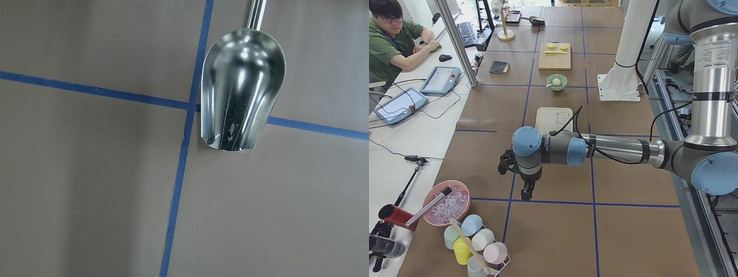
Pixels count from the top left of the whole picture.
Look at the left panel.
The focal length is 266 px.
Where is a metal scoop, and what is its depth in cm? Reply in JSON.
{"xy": [242, 92], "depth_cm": 31.8}
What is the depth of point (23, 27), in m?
0.341
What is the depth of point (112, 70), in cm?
34.5
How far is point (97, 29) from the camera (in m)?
0.344
